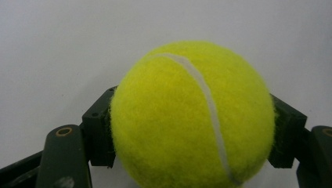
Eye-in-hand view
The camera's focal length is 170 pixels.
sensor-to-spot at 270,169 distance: 108 millimeters
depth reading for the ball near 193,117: 40 millimeters
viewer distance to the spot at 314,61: 135 millimeters
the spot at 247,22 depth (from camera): 138 millimeters
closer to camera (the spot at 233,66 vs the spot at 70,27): the spot at 233,66
